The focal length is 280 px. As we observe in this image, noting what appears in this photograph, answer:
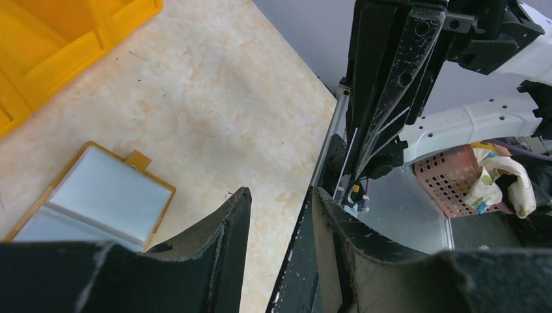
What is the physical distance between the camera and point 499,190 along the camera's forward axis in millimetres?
772

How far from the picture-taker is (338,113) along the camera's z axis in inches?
27.85

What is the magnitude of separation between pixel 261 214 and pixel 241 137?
12.4 centimetres

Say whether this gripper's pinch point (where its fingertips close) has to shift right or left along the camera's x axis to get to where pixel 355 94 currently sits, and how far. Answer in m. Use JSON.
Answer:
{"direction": "right", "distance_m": 0.056}

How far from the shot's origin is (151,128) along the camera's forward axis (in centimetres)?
34.4

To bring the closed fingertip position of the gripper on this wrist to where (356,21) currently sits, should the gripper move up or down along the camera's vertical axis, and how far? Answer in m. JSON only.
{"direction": "up", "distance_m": 0.118}

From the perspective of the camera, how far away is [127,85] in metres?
0.35

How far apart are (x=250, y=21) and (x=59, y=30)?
1.229 ft

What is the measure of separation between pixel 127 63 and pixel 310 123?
36.1cm

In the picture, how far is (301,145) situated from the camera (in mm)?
548

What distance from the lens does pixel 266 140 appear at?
48.4 centimetres

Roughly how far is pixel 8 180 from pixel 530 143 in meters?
1.12

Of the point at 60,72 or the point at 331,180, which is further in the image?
the point at 331,180

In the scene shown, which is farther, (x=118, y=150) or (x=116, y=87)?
(x=116, y=87)

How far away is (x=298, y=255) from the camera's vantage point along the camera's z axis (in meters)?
0.42

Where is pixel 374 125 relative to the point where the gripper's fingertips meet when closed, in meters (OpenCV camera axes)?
(0.069, -0.042, 0.057)

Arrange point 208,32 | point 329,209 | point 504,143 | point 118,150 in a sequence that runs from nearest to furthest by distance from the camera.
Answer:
1. point 329,209
2. point 118,150
3. point 208,32
4. point 504,143

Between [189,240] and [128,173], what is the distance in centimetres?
24.0

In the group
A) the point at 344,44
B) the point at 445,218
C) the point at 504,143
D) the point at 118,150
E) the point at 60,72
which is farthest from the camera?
the point at 445,218

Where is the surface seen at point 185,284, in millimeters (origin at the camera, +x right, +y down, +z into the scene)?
(-18, 24, 52)

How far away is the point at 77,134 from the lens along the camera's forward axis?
11.24 inches

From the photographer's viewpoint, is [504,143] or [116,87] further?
[504,143]

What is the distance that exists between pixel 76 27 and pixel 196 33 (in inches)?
7.89

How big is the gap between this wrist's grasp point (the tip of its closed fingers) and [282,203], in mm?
306

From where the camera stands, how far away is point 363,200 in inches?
23.86

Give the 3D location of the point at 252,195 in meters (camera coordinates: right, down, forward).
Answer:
(-0.041, 0.058, 0.414)

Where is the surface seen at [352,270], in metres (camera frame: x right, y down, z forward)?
(0.016, 0.025, 0.062)
